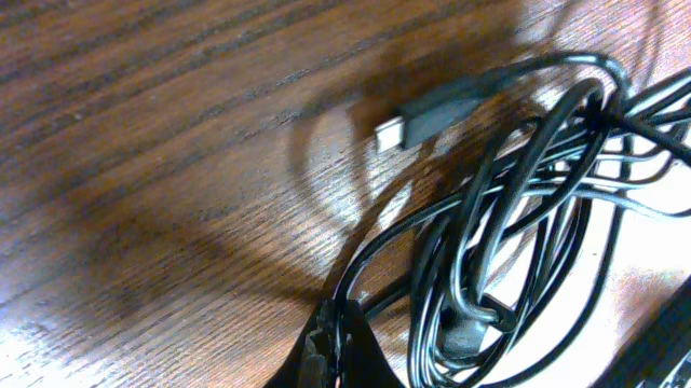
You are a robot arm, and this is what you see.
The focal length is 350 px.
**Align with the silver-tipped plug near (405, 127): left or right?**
right

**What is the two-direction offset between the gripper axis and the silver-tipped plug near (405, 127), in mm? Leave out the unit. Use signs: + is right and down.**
16, -49

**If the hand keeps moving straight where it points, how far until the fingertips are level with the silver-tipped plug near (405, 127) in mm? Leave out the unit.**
16

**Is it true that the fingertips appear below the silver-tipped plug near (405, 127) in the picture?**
yes

